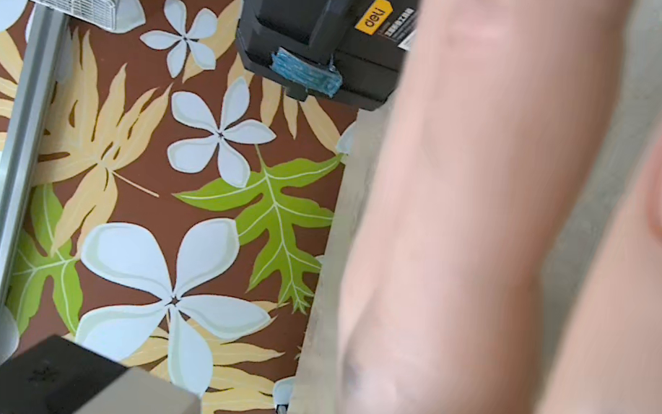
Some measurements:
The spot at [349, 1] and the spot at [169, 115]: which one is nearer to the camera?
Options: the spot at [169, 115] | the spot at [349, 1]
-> the spot at [349, 1]
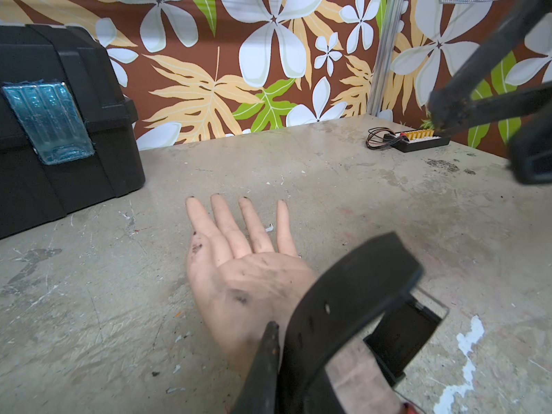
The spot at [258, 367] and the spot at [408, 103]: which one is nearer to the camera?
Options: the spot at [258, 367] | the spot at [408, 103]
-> the spot at [258, 367]
